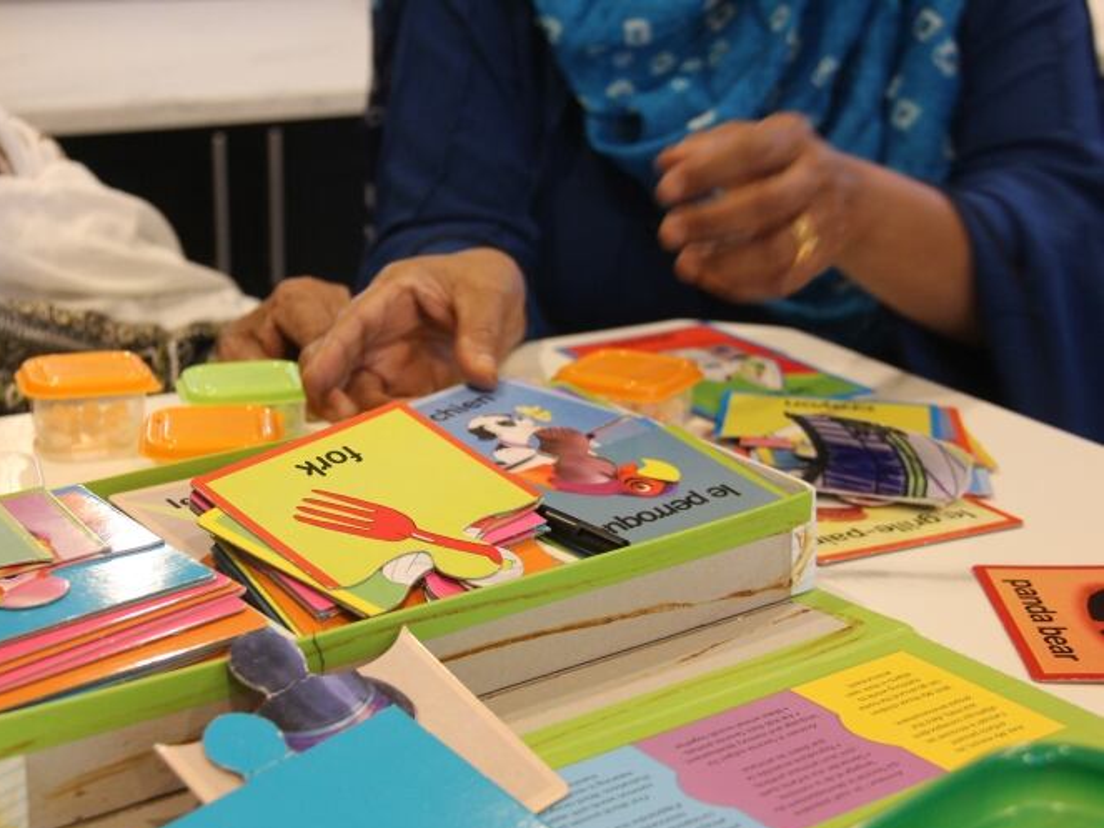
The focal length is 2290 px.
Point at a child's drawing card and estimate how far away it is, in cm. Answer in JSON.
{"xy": [372, 497], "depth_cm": 76.2}
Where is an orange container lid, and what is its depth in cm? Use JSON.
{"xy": [631, 375], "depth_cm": 95.6}
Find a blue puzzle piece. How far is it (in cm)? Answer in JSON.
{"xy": [363, 808], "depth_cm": 62.1}
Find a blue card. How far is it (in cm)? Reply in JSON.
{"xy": [72, 605], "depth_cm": 67.9}
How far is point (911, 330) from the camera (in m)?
1.162
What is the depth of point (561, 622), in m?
0.721
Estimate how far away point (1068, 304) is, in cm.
111.6
